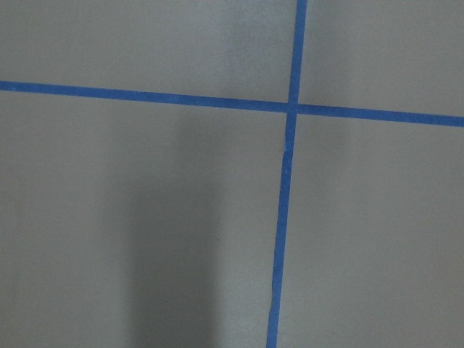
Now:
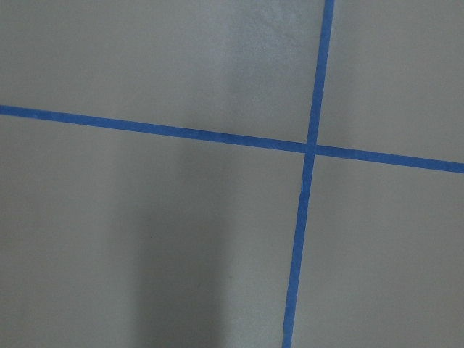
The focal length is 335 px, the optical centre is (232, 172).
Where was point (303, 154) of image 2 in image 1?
[285, 114]
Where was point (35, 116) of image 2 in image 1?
[14, 88]
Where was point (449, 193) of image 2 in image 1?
[432, 147]
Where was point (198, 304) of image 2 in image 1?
[187, 268]
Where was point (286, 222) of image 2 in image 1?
[271, 183]
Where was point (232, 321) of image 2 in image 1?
[221, 282]
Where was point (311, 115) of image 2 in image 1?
[291, 74]
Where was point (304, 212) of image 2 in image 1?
[288, 171]
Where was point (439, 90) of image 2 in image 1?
[419, 44]
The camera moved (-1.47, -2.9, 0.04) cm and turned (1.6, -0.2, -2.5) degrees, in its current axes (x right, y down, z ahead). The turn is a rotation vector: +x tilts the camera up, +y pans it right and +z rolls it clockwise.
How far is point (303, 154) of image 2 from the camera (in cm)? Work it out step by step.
Match in image 1: (285, 114)
Lens distortion: small
Corrected for the turn = (285, 114) rotated by (-1.6, 0.2, 2.5) degrees = (288, 126)
Shift in y = 126 − 154 = -28 px
Pixels from centre = 126 − 172 = -46 px
Depth = (focal length × move down − pixels from centre × move ahead) / shift = (335 × (-2.9) − (-46) × 0.04) / (-28) = (-971.5 − (-1.84)) / (-28) = -969.66 / (-28) = 34.6 cm
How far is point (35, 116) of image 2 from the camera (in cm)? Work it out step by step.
Match in image 1: (14, 88)
Lens distortion: small
Corrected for the turn = (14, 88) rotated by (-1.6, 0.2, 2.5) degrees = (21, 89)
Shift in y = 89 − 116 = -27 px
Pixels from centre = 89 − 172 = -83 px
Depth = (focal length × move down − pixels from centre × move ahead) / shift = (335 × (-2.9) − (-83) × 0.04) / (-27) = (-971.5 − (-3.32)) / (-27) = -968.18 / (-27) = 35.9 cm
